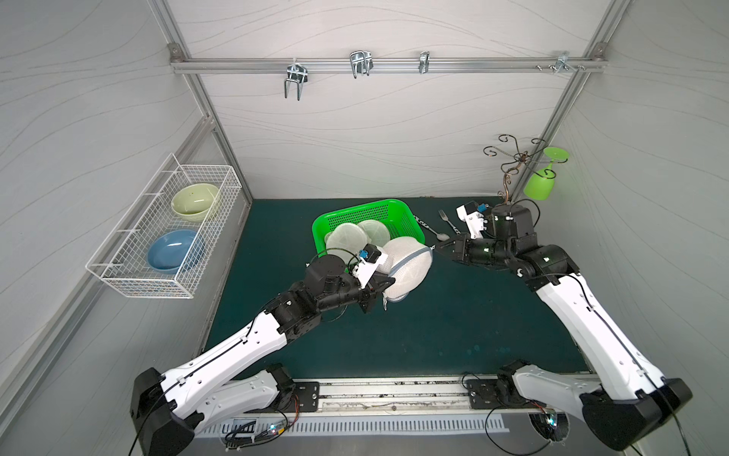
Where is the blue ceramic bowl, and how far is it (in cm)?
(166, 253), 65.8 cm
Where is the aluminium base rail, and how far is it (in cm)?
(292, 397), 74.3 cm
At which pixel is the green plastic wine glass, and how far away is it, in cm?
(540, 185), 97.2 cm
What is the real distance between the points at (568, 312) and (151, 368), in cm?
65.8
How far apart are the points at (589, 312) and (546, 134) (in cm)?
79.7
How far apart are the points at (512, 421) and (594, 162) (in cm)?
76.2
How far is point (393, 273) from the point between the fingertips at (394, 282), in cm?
3.0
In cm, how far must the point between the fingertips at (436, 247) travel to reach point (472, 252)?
11.2
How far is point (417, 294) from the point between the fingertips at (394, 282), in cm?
13.0
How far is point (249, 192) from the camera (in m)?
1.221
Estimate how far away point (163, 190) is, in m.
0.709
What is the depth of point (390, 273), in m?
0.664
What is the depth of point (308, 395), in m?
0.747
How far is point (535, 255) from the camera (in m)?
0.494
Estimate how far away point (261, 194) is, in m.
1.234
